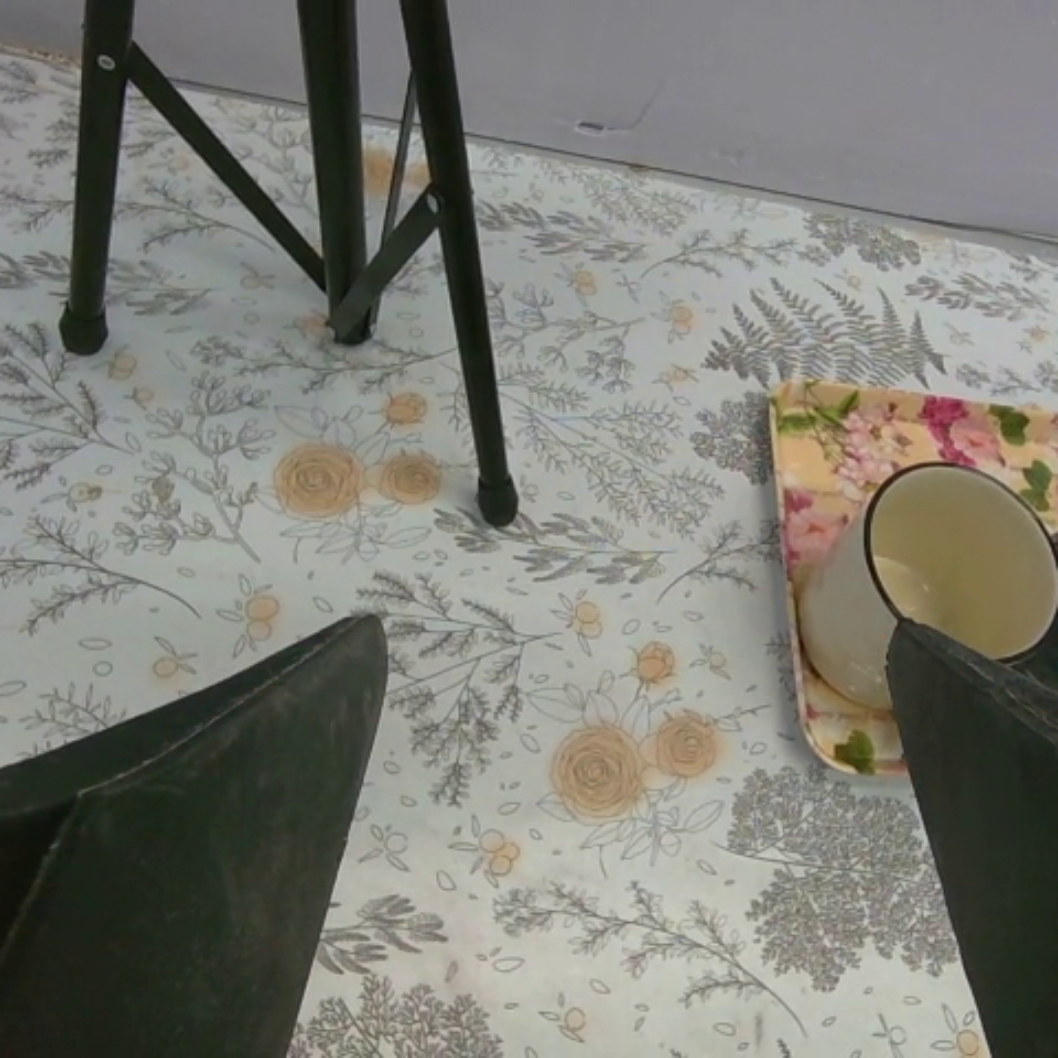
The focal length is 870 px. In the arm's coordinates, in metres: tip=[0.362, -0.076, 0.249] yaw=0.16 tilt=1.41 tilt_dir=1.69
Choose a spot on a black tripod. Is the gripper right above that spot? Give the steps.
Black tripod: at (338, 159)
Spot straight below the gripper: (494, 863)
Gap right in the picture: about -0.096 m
Gap up in the picture: about 0.233 m
Picture right, in the arm's axes = (cos(yaw), sin(yaw)) = (cos(0.16), sin(0.16)) = (0.987, 0.159)
Picture up, in the arm's axes = (-sin(yaw), cos(yaw)) = (-0.159, 0.987)
Move = gap right * picture right + gap up * picture up = -0.096 * (0.987, 0.159) + 0.233 * (-0.159, 0.987) = (-0.132, 0.215) m
Goal = tip + move = (0.362, -0.076) + (-0.132, 0.215) = (0.230, 0.139) m
Length of the move = sqrt((-0.132)^2 + 0.215^2) = 0.252 m
Lined up (within 0.02 m)? 0.252 >= 0.02, so no
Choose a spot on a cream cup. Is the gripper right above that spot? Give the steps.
Cream cup: at (951, 552)
Spot straight below the gripper: (494, 863)
Gap right in the picture: about 0.195 m
Gap up in the picture: about 0.140 m
Picture right, in the arm's axes = (cos(yaw), sin(yaw)) = (cos(0.16), sin(0.16)) = (0.987, 0.159)
Picture up, in the arm's axes = (-sin(yaw), cos(yaw)) = (-0.159, 0.987)
Move = gap right * picture right + gap up * picture up = 0.195 * (0.987, 0.159) + 0.140 * (-0.159, 0.987) = (0.170, 0.169) m
Goal = tip + move = (0.362, -0.076) + (0.170, 0.169) = (0.532, 0.093) m
Length of the move = sqrt(0.170^2 + 0.169^2) = 0.240 m
Lined up (within 0.02 m)? 0.240 >= 0.02, so no
